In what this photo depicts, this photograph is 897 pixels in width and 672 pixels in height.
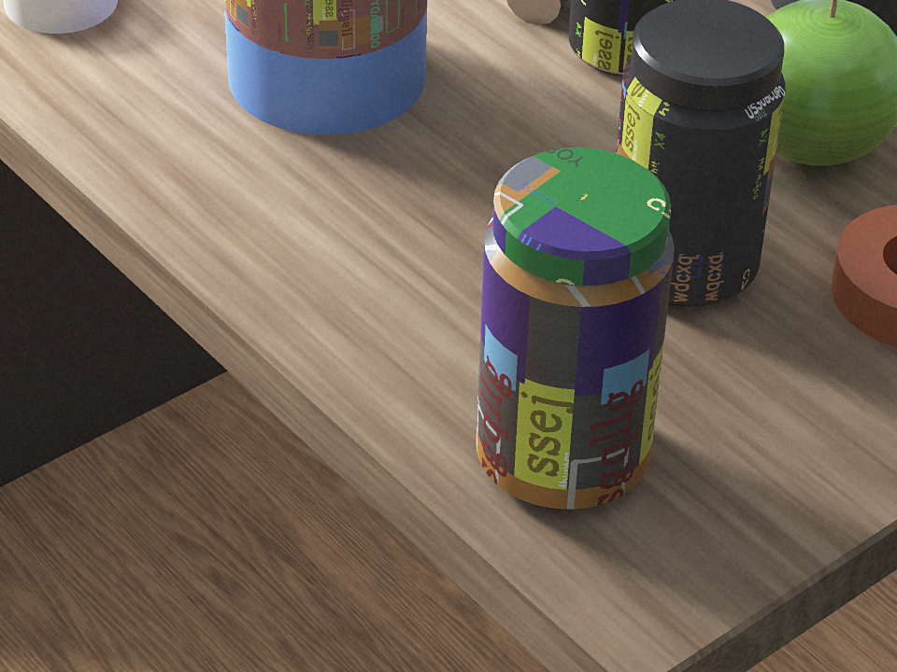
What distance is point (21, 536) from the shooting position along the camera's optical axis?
78.74 inches

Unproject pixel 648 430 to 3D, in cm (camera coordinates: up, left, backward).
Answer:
(-3.4, -7.1, -81.6)

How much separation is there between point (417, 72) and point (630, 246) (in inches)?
10.84

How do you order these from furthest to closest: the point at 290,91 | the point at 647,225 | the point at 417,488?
the point at 290,91 > the point at 417,488 > the point at 647,225

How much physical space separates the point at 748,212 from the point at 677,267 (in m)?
0.035

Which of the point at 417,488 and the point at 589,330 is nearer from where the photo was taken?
the point at 589,330

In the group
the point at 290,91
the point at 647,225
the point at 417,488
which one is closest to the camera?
the point at 647,225

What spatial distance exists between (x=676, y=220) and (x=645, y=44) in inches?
2.78

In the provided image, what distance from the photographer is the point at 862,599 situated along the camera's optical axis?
196.6 centimetres

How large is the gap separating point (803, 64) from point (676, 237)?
10.8 centimetres

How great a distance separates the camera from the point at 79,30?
1041 millimetres

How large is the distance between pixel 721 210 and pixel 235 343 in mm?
196

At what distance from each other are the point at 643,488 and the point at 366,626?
1.122 metres

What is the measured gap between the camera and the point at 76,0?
1.030 m

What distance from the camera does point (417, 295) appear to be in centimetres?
91.1

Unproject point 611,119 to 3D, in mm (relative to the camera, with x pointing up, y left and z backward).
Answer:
(95, -71, -1000)

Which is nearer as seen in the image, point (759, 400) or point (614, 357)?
point (614, 357)

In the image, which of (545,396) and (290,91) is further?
(290,91)

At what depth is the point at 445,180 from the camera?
96.6 centimetres

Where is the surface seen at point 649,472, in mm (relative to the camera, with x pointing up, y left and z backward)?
(-50, -74, -841)

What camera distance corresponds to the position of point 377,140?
985 millimetres

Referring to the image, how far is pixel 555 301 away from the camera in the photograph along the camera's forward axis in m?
0.754

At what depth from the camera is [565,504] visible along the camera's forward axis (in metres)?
0.816
